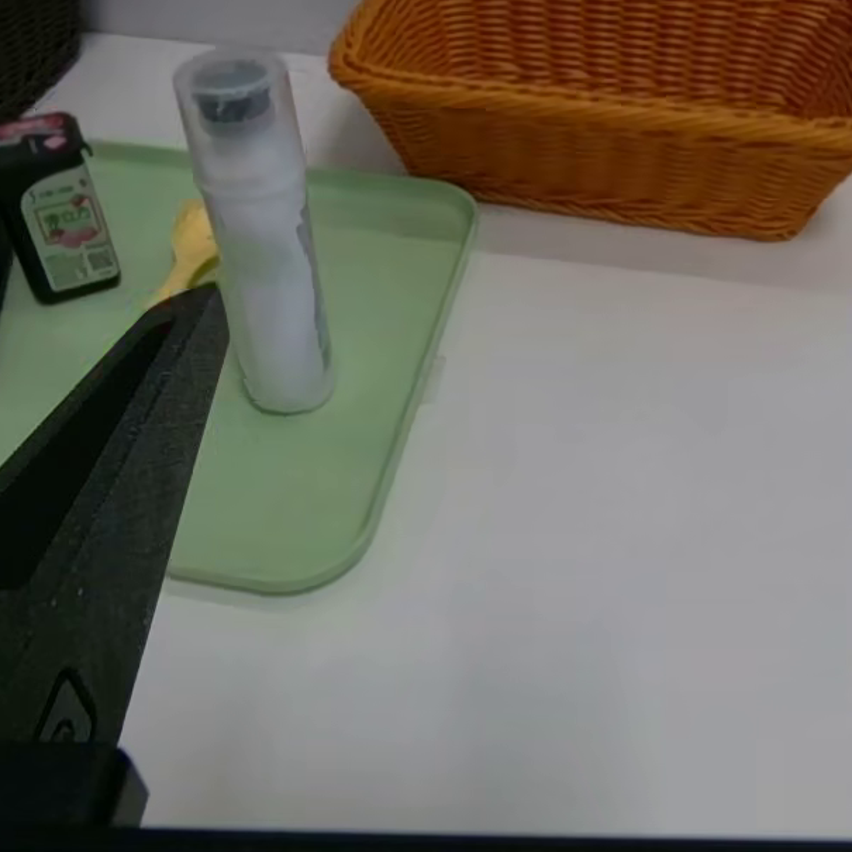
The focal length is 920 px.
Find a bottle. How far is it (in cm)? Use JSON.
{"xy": [233, 86], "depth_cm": 29.5}
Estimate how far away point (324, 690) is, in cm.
30.8
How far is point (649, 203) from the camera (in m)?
0.491
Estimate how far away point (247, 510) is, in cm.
36.0
